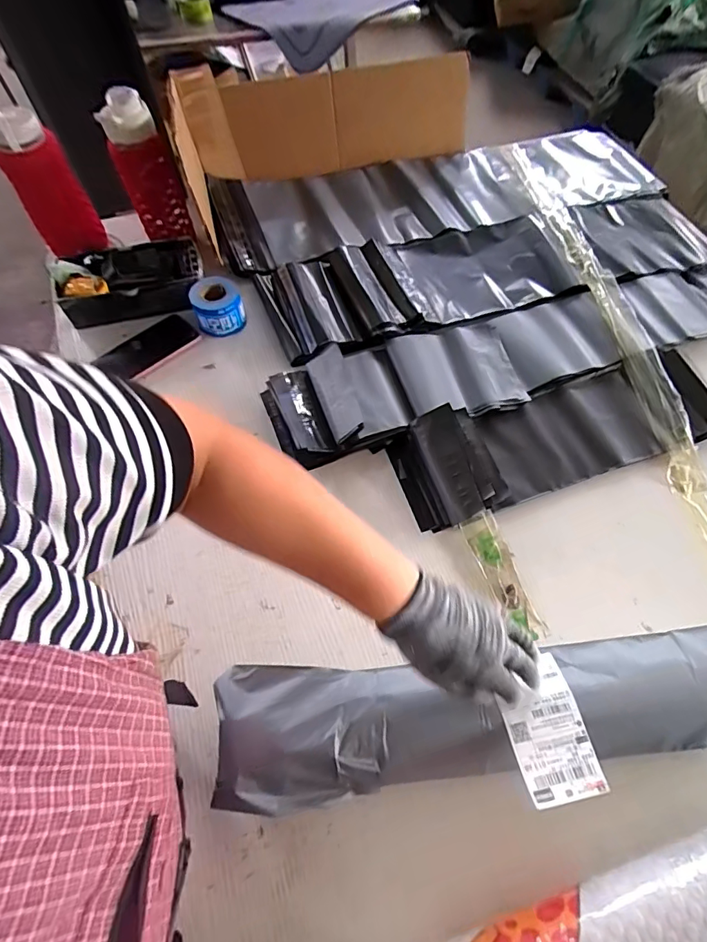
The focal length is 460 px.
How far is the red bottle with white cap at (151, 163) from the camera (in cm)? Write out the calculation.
Edges: (109, 88), (179, 239)
Actual size ≈ 27.0 cm
Size in the image = √((179 − 109)² + (239 − 88)²) = 166 px
Distance = focal length × actual size / size in the image = 460 × 27.0 / 166 = 74.8 cm
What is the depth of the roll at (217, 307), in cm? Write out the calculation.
Edges: (218, 276), (218, 338)
Actual size ≈ 10.0 cm
Size in the image = 338 − 276 = 62 px
Distance = focal length × actual size / size in the image = 460 × 10.0 / 62 = 74.2 cm
